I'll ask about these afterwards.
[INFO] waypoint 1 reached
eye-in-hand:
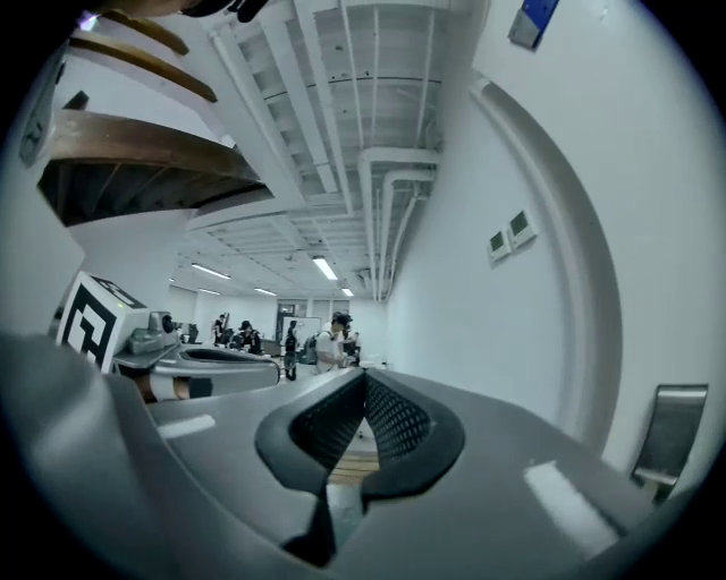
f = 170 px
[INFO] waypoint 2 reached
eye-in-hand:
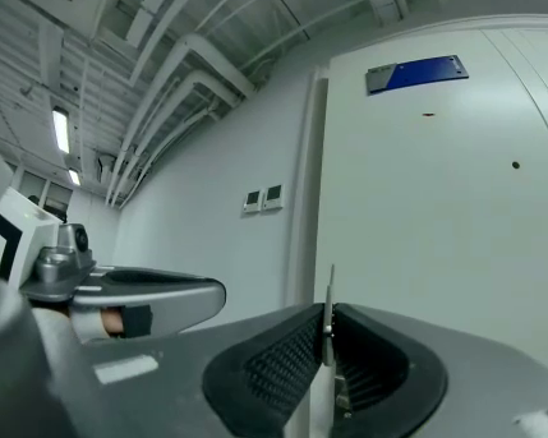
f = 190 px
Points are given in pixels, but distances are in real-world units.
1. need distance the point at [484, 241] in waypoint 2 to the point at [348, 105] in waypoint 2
46.7 centimetres
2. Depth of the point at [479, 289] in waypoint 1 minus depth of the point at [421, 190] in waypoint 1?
-56.5 centimetres
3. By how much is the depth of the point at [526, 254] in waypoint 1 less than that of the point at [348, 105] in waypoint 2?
11.5 centimetres
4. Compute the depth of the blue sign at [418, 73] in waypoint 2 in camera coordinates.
33.1 centimetres
